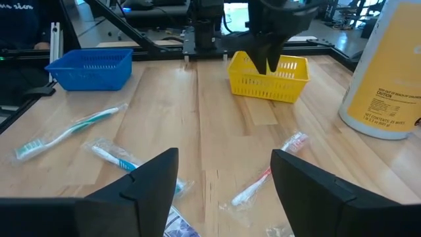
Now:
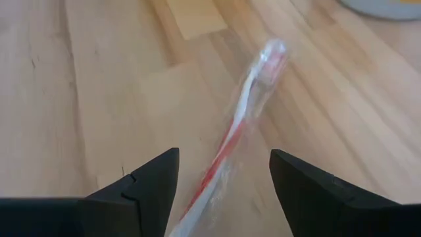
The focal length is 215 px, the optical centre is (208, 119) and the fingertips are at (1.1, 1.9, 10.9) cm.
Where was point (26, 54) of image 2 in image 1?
[179, 117]
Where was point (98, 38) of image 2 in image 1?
[212, 116]
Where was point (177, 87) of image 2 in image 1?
[247, 144]
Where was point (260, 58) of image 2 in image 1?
[292, 139]
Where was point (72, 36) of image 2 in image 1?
[200, 113]
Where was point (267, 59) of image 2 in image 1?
[295, 140]
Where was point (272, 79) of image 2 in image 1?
[296, 149]
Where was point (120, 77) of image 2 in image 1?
[220, 135]
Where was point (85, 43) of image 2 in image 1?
[206, 117]
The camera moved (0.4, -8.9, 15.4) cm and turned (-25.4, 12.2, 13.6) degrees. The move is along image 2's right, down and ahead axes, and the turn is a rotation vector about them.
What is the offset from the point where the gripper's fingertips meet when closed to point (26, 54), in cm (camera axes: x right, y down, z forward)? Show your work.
In image 1: (179, 117)
Lens distortion: small
With the camera's turn undone = (179, 117) rotated by (25.4, -12.2, -13.6) degrees = (112, 27)
Parallax in x = 112 - 26 = 86 px
Pixels from centre = 112 - 208 = -96 px
Depth = (focal length × move right - pixels from centre × move ahead) / parallax = (215 × 0.4 - (-96) × 15.4) / 86 = (86 - (-1478.4)) / 86 = 1564.4 / 86 = 18.2 cm
Right of the camera ≈ -15.6 cm
Down from the camera ≈ -5.7 cm
Offset = (right, down, depth) - fingertips = (-15.6, -5.7, 18.2) - (1.1, 1.9, 10.9) = (-16.7, -7.6, 7.3) cm
Is that point where the fingertips would close? no
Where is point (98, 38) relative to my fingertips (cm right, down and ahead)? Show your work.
In image 1: (212, 116)
Lens distortion: small
With the camera's turn undone = (212, 116) rotated by (25.4, -12.2, -13.6) degrees = (150, 18)
Parallax in x = 150 - 98 = 52 px
Pixels from centre = 150 - 208 = -58 px
Depth = (focal length × move right - pixels from centre × move ahead) / parallax = (215 × 0.4 - (-58) × 15.4) / 52 = (86 - (-893.2)) / 52 = 979.2 / 52 = 18.8 cm
Right of the camera ≈ -9.8 cm
Down from the camera ≈ -7.2 cm
Offset = (right, down, depth) - fingertips = (-9.8, -7.2, 18.8) - (1.1, 1.9, 10.9) = (-10.9, -9.1, 7.9) cm
Is that point where the fingertips would close? no
